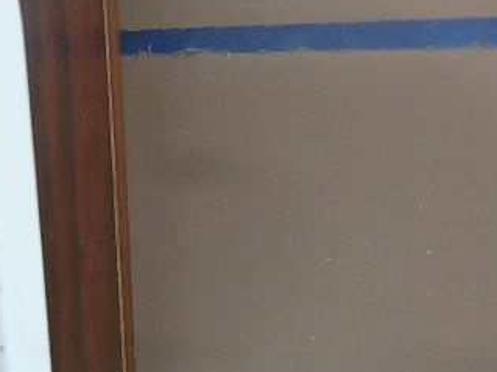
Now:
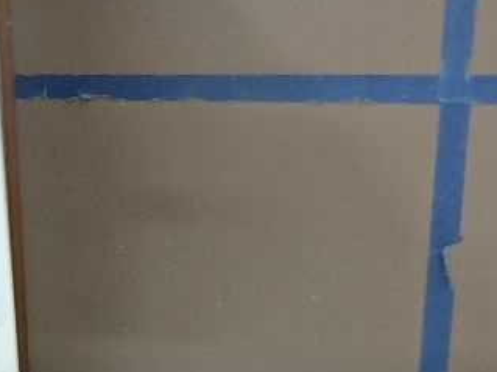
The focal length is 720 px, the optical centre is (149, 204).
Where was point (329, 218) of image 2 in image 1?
[445, 169]
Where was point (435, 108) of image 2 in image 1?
out of view
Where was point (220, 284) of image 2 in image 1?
[328, 238]
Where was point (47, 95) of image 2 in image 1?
[152, 50]
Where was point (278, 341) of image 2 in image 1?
[388, 297]
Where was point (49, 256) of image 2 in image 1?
[153, 211]
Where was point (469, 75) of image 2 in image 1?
out of view
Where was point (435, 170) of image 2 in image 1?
out of view
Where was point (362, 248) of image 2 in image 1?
[480, 200]
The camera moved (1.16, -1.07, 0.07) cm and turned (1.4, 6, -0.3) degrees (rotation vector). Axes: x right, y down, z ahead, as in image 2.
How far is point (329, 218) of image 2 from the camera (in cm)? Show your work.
Same point in image 1: (445, 169)
Lens distortion: small
Without the rotation = (445, 169) rotated by (-1.4, -6, 0.3) degrees = (360, 189)
Parallax in x = 360 - 329 = 31 px
Pixels from centre = 360 - 149 = 211 px
Depth = (focal length * move right - pixels from centre * move ahead) / parallax = (720 * 1.16 - 211 * 0.07) / 31 = (835.2 - 14.77) / 31 = 820.43 / 31 = 26.5 cm
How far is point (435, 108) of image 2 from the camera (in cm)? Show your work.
Same point in image 1: out of view, so can't triangulate
Depth ≈ 24.8 cm
